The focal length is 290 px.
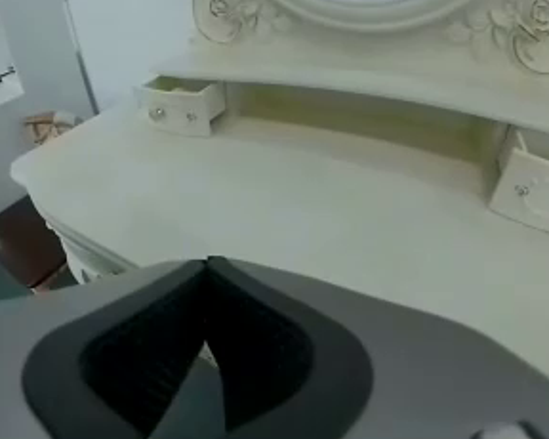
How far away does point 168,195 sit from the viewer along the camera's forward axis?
341 mm

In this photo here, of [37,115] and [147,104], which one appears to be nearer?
[147,104]

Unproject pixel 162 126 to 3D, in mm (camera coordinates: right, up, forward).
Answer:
(-186, 150, 442)

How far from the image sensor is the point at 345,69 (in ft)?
1.299

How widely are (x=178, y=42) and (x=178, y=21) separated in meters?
0.055

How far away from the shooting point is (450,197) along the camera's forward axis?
0.333 meters

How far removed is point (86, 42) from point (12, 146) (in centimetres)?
46.2

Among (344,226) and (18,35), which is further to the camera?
(18,35)

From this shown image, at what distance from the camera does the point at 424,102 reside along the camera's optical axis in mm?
332

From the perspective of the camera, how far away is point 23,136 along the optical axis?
732 millimetres

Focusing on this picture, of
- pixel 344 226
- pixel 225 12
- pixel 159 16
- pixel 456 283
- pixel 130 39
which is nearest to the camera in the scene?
pixel 456 283

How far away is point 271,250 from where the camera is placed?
0.956ft

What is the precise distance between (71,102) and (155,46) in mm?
509

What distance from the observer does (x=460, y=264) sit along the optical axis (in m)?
0.274

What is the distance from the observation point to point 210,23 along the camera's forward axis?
0.462 meters

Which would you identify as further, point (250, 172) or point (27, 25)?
point (27, 25)

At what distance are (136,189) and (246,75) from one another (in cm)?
23.3

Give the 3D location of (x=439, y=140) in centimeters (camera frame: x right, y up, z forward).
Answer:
(25.3, 10.4, 41.4)

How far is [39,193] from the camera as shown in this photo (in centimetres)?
33.4

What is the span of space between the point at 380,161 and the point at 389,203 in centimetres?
7.9

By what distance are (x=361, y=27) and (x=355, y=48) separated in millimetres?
39

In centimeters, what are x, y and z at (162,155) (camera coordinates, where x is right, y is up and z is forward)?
(-16.5, 9.0, 40.0)

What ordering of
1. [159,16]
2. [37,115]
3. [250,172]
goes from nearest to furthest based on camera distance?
[250,172], [159,16], [37,115]
